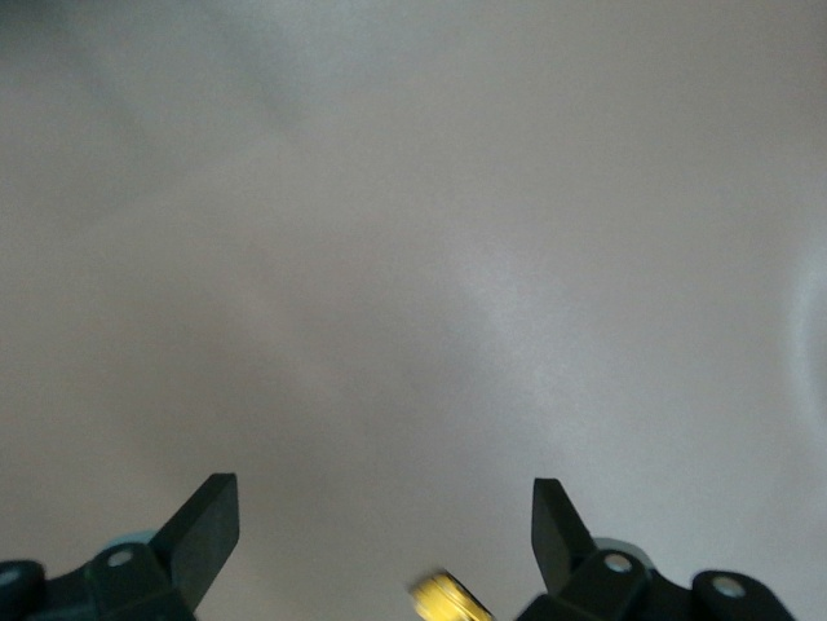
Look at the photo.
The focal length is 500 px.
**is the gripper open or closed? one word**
Open

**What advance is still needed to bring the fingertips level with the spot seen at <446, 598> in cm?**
32.6 cm.

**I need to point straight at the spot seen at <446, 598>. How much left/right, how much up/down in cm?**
Right by 3.9 cm / down by 25.7 cm.

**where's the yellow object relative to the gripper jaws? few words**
between the two jaws

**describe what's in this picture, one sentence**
A black two-finger gripper is over a smooth, slightly shiny grey surface, with a small yellow object partly in view at the bottom edge.

